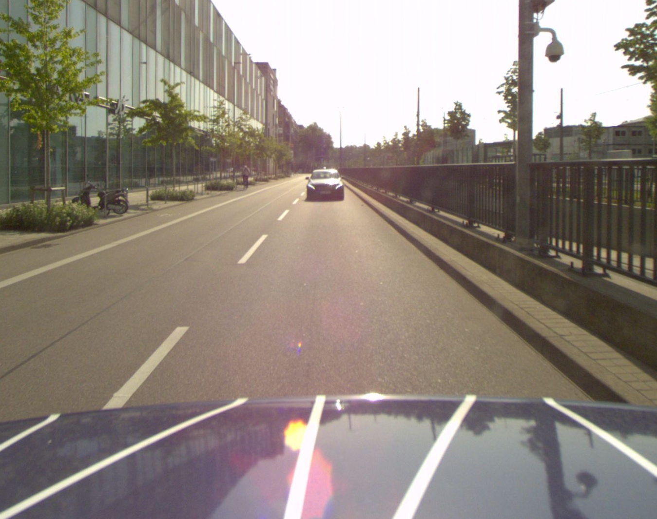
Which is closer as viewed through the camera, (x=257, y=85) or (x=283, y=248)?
(x=283, y=248)

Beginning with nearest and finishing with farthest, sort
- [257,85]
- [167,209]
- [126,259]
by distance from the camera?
[126,259] < [167,209] < [257,85]

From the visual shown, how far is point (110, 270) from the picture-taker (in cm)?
786

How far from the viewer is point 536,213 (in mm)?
4747

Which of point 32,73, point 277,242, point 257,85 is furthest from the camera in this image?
point 257,85

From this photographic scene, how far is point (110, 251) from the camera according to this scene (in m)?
9.62

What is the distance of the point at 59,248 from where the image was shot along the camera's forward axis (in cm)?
1010

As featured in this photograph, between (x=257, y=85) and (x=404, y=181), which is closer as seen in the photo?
(x=404, y=181)

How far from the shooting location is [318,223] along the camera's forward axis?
1313cm

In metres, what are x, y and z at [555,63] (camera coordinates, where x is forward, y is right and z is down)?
(4.70, 2.56, -2.19)

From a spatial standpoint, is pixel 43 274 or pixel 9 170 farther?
pixel 9 170

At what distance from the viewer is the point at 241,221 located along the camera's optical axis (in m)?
14.1

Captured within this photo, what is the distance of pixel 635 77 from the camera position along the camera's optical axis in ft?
37.4

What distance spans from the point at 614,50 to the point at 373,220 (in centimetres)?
877

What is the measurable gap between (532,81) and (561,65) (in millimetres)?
395

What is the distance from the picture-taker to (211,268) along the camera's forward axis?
7.70 m

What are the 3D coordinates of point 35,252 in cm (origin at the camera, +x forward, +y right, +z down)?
(979, -642, -19)

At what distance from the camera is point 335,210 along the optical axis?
1639 cm

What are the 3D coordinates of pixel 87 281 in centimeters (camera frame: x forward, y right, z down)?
(706, -377, 32)

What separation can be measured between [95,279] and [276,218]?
8049mm

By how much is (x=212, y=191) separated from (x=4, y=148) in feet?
43.1

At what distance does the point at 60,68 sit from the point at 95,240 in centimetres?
488

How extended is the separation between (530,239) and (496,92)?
18897 mm
